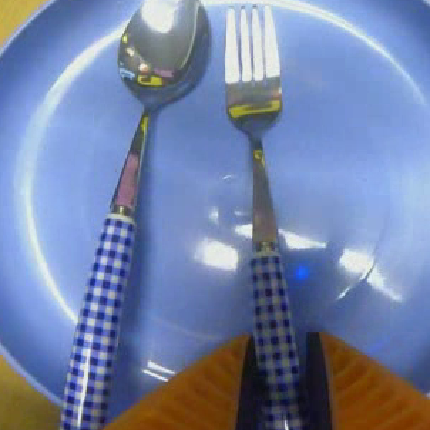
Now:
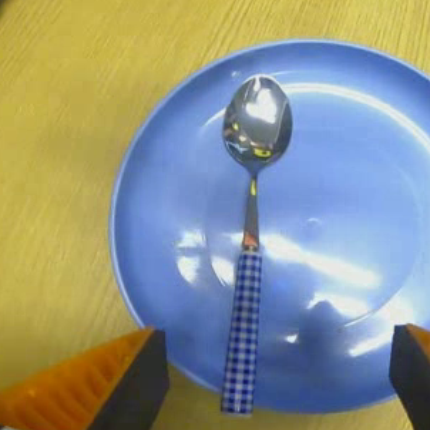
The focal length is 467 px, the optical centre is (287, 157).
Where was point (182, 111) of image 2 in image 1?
[65, 32]
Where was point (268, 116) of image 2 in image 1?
[169, 30]
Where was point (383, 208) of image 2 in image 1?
[336, 163]
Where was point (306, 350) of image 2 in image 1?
hidden
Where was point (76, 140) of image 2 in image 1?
out of view
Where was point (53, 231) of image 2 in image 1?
out of view
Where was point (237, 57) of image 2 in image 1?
out of view
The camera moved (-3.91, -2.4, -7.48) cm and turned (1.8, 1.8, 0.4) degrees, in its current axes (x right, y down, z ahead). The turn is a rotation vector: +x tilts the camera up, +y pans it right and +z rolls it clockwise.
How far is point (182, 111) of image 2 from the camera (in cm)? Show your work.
Same point in image 1: (65, 32)
Lens distortion: too large to triangulate
Depth by eye ≈ 23.8 cm
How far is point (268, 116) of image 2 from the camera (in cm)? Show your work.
Same point in image 1: (169, 30)
Lens distortion: too large to triangulate
Depth by eye ≈ 24.0 cm
